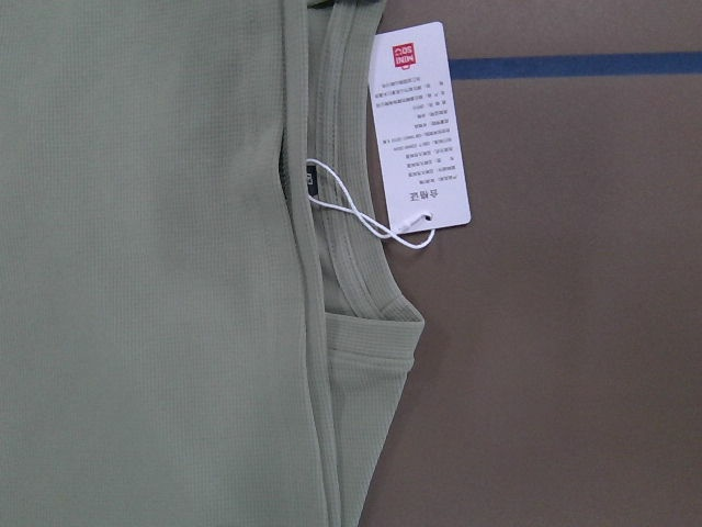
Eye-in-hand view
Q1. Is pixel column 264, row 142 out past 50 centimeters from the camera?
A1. no

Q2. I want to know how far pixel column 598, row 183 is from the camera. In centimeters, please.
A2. approx. 24 centimeters

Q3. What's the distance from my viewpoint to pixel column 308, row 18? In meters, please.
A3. approx. 0.25 meters

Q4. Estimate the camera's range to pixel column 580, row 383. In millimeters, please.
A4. approx. 249 millimeters

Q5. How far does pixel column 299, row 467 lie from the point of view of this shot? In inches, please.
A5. approx. 10 inches

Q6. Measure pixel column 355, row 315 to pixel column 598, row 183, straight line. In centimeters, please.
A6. approx. 13 centimeters

